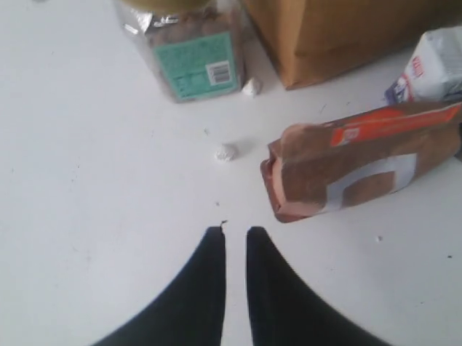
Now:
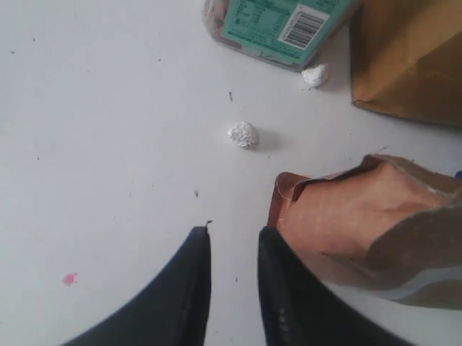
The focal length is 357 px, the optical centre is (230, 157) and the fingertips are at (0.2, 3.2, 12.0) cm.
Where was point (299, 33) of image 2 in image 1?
[220, 75]
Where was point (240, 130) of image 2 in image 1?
[221, 151]
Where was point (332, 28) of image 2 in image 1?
[236, 63]
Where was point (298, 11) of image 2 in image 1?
[209, 68]
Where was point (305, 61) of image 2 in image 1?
[238, 84]
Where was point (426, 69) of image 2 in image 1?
[304, 54]
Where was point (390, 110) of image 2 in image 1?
[312, 81]
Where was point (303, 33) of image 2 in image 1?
[222, 74]
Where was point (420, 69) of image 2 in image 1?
[300, 56]
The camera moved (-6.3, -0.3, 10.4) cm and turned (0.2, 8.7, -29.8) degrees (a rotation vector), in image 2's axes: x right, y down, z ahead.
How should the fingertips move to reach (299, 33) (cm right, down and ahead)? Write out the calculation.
In image 1: (220, 75)
Lens distortion: small
With the camera's turn undone = (220, 75) rotated by (-0.2, -8.7, 29.8) degrees = (210, 68)
Disparity in x = 210 − 299 = -89 px
Pixels from centre = 210 − 230 = -20 px
Depth = (focal length × move right − pixels from centre × move ahead) ÷ disparity = (357 × (-6.3) − (-20) × 10.4) ÷ (-89) = (-2249.1 − (-208)) ÷ (-89) = -2041.1 ÷ (-89) = 22.9 cm
Right of the camera = (x − centre x) × depth ÷ focal length = (299 − 230) × 22.9 ÷ 357 = 4.4 cm
Down from the camera = (y − centre y) × depth ÷ focal length = (33 − 157) × 22.9 ÷ 357 = -8.0 cm
Offset = (right, down, depth) − fingertips = (4.4, -8.0, 22.9) − (0.2, 3.2, 12.0) = (4.2, -11.2, 10.9) cm
Would closing now pinch that exact spot? no
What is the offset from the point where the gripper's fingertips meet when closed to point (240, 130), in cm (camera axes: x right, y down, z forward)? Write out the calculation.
In image 1: (221, 151)
Lens distortion: small
With the camera's turn undone = (221, 151) rotated by (-0.2, -8.7, 29.8) degrees = (173, 134)
Disparity in x = 173 − 240 = -67 px
Pixels from centre = 173 − 230 = -57 px
Depth = (focal length × move right − pixels from centre × move ahead) ÷ disparity = (357 × (-6.3) − (-57) × 10.4) ÷ (-67) = (-2249.1 − (-592.8)) ÷ (-67) = -1656.3 ÷ (-67) = 24.7 cm
Right of the camera = (x − centre x) × depth ÷ focal length = (240 − 230) × 24.7 ÷ 357 = 0.7 cm
Down from the camera = (y − centre y) × depth ÷ focal length = (130 − 157) × 24.7 ÷ 357 = -1.9 cm
Offset = (right, down, depth) − fingertips = (0.7, -1.9, 24.7) − (0.2, 3.2, 12.0) = (0.5, -5.1, 12.7) cm
Would closing now pinch that exact spot? no
